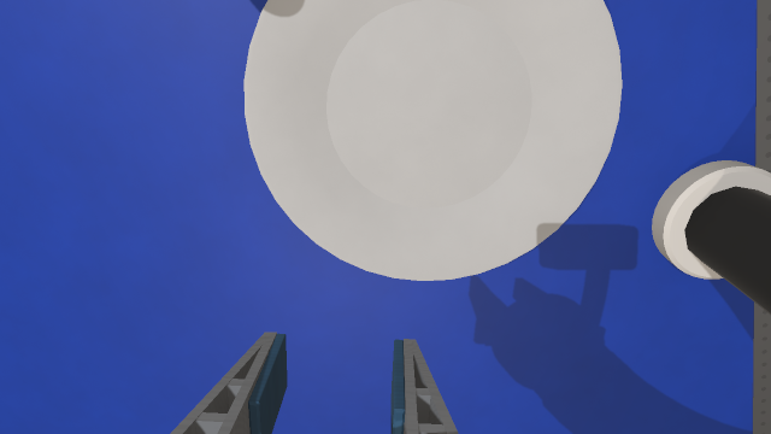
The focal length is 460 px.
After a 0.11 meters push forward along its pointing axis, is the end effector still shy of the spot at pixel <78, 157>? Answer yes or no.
Yes.
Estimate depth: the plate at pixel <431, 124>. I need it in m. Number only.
0.34
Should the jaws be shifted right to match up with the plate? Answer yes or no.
Yes.
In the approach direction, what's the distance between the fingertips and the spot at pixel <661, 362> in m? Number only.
0.25
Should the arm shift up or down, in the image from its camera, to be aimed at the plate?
up
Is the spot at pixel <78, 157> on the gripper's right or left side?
left
